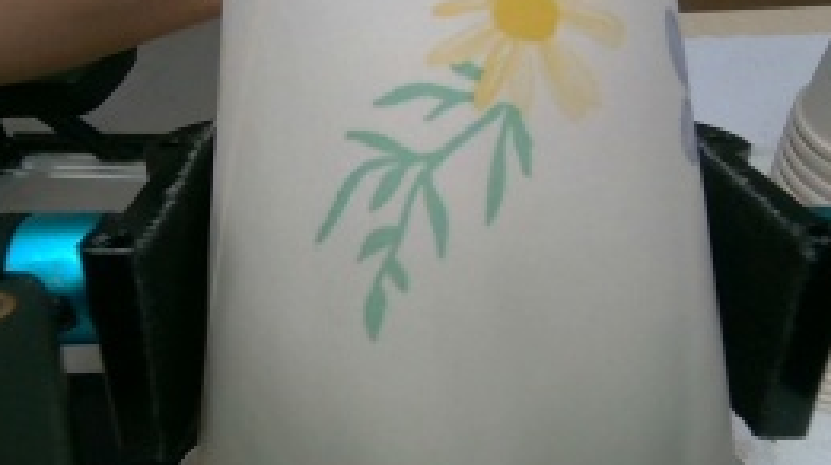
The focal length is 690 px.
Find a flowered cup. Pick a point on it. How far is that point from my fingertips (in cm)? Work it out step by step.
Where the fingertips would meet: at (438, 246), depth ≈ 11.2 cm
Flowered cup: at (466, 422), depth ≈ 6.4 cm
Ahead = object depth − fingertip depth = 6.4 − 11.2 = -4.8 cm
Right of the fingertips ≈ -0.1 cm
Down from the fingertips ≈ 1.3 cm
Distance = √(ahead² + right² + down²) = √((-4.8)² + (-0.1)² + 1.3²) = 5.0 cm
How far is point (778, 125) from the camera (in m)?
0.39
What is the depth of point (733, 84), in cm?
42.8
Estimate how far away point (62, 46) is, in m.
0.35
